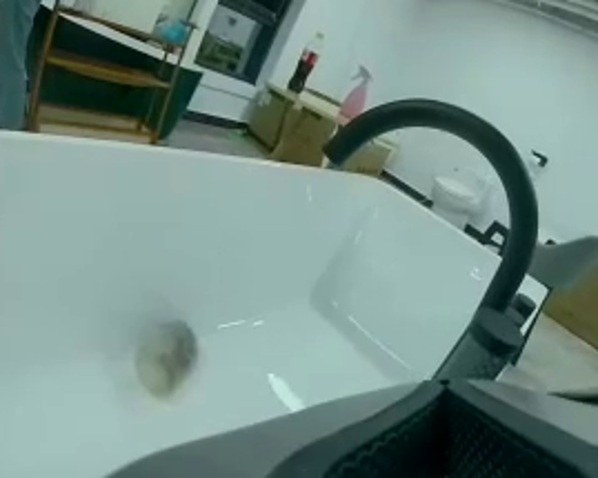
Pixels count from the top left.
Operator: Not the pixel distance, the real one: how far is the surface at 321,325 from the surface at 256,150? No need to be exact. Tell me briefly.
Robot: Close to 2.1 m.
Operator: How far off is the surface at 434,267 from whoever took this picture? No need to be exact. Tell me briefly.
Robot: Roughly 1.0 m from the viewpoint.
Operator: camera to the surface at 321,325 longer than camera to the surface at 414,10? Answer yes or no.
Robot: no
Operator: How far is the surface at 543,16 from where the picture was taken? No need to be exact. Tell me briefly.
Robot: About 2.3 m from the camera.
